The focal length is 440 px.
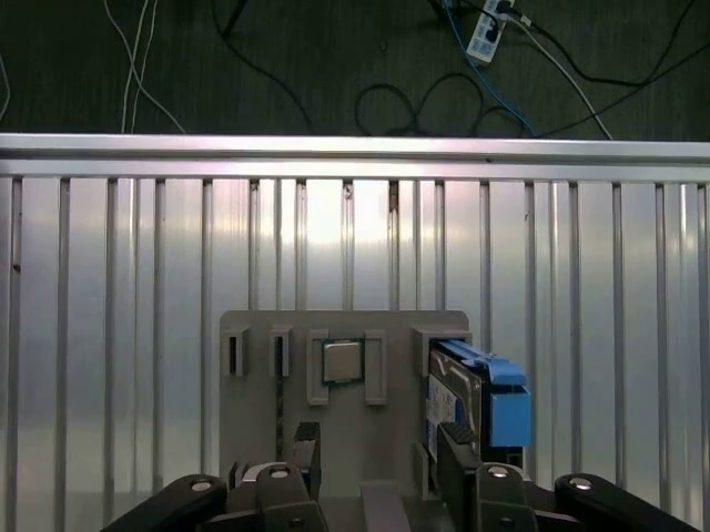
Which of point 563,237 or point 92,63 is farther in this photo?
point 92,63

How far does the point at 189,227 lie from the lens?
374 millimetres

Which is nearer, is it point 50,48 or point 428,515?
point 428,515

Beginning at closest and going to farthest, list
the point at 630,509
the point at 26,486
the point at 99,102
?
the point at 630,509 → the point at 26,486 → the point at 99,102

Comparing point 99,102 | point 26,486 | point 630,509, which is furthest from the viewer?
point 99,102

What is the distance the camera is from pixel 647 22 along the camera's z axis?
1274 mm

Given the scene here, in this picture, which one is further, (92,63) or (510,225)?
(92,63)

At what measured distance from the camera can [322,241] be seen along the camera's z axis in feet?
1.239

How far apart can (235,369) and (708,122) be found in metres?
1.557

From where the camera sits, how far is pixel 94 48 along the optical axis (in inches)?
47.89

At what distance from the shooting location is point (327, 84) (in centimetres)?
122.3

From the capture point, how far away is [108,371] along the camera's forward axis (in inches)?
14.52

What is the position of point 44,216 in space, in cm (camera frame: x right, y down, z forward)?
(-26.0, -4.6, 36.9)

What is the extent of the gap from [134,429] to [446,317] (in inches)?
11.00

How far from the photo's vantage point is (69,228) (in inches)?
14.57

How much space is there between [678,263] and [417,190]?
0.797 ft

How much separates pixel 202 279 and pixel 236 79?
1.020 m

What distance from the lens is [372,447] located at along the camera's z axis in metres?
0.365

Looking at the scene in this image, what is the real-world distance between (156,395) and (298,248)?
0.173 m

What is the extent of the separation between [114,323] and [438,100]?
1.106m

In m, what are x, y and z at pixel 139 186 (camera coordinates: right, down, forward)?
(-0.182, -0.072, 0.373)

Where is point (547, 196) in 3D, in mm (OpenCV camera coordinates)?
(172, -66, 386)

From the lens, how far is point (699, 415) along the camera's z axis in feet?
1.262
